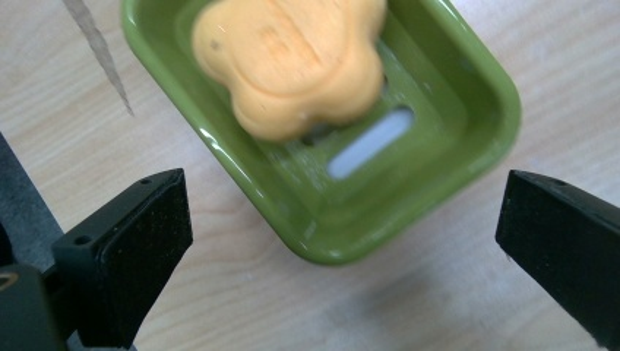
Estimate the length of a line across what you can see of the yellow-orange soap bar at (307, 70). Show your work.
Actual size ~ 5.8 cm
Opposite edges: (205, 70), (382, 70)
Apparent size = 382 - 205 = 177 px
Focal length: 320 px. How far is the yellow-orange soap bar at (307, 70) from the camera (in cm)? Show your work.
Depth = focal length * actual size / apparent size = 320 * 5.8 / 177 = 10.5 cm
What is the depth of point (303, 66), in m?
0.096
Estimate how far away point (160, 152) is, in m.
0.158
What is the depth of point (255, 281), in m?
0.160
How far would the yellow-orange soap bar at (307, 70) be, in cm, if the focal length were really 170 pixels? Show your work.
Depth = focal length * actual size / apparent size = 170 * 5.8 / 177 = 5.6 cm
